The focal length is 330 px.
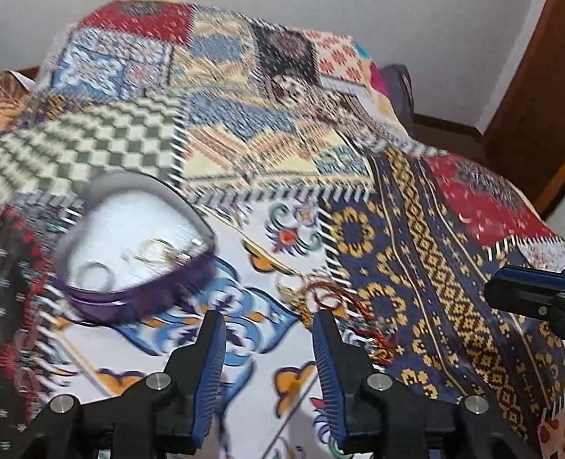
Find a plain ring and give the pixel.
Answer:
(94,274)

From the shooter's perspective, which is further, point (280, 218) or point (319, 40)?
point (319, 40)

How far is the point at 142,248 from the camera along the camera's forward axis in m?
0.19

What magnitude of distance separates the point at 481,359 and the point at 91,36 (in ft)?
2.41

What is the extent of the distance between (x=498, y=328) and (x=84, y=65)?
2.122ft

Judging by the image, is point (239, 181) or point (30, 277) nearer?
point (30, 277)

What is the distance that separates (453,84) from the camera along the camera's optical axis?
1687mm

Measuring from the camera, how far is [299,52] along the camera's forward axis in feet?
2.15

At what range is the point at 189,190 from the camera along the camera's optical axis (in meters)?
0.26

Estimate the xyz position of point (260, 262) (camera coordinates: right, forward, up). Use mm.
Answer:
(-15, 229, -23)

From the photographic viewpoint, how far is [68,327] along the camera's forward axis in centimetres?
15.6

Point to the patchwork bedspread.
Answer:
[403, 236]

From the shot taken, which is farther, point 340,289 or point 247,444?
point 340,289

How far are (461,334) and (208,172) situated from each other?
244 millimetres

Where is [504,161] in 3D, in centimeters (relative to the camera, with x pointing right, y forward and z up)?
(144.9, 174.4, 44.9)

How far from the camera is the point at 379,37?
4.611 ft

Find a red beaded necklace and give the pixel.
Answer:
(344, 305)

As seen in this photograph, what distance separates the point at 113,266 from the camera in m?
0.17

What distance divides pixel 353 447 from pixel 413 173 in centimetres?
30.2

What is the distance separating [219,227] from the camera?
24.1 centimetres
